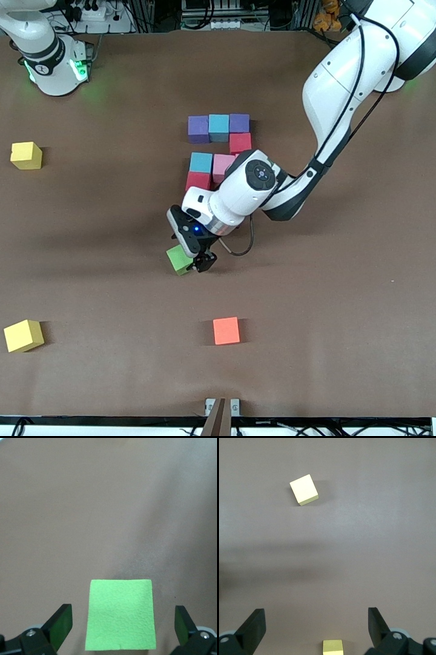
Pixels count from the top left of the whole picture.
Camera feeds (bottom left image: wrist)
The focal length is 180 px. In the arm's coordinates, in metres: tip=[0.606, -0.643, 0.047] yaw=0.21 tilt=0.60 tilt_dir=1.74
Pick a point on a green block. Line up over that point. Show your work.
Green block: pixel (121, 614)
Going straight down, the gripper lands at: (123, 614)
Error right in the image ≈ -0.001 m
Error up in the image ≈ -0.002 m
Image right, in the arm's axes = (cos(yaw), sin(yaw)) = (cos(0.21), sin(0.21)) = (0.978, 0.208)
Image up, in the arm's axes = (-sin(yaw), cos(yaw)) = (-0.208, 0.978)
Move = error right × image right + error up × image up = -0.001 × (0.978, 0.208) + (-0.002) × (-0.208, 0.978) = (-0.001, -0.002) m
New position = tip + move = (0.606, -0.643) + (-0.001, -0.002) = (0.605, -0.645) m
Length of the move = √((-0.001)² + (-0.002)²) = 0.002 m
Already lined up (within 0.02 m)? 0.002 < 0.02, so yes
